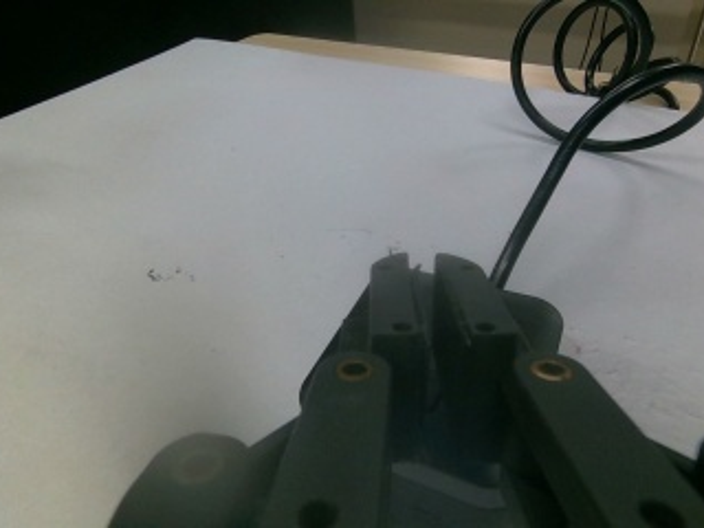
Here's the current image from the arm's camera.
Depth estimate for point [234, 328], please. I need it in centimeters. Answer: 22.5
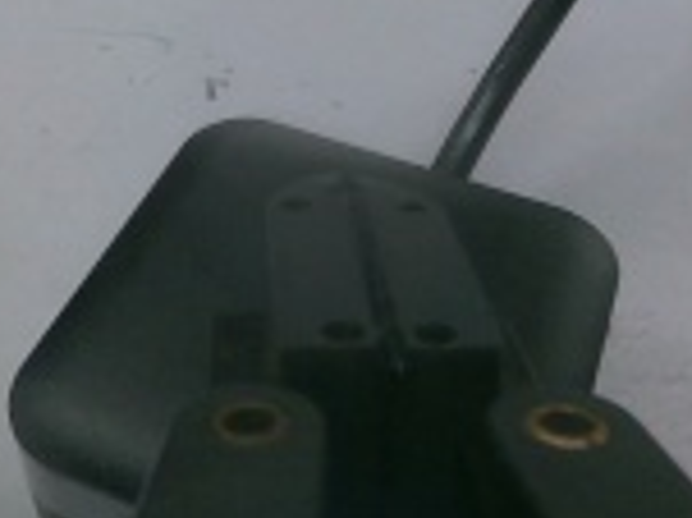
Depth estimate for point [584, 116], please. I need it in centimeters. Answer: 23.4
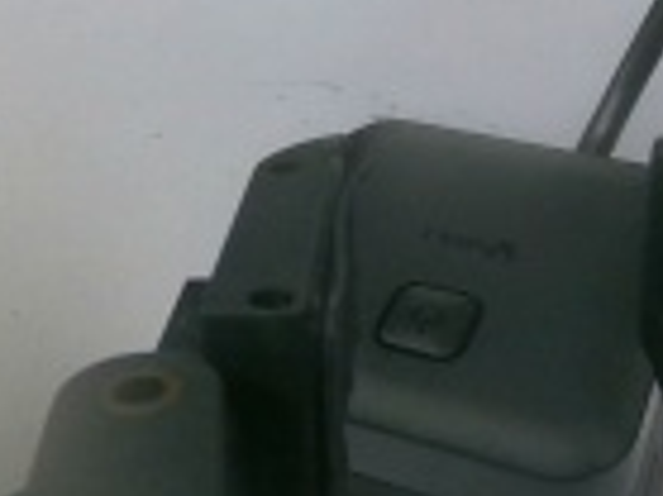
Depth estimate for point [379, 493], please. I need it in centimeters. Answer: 14.1
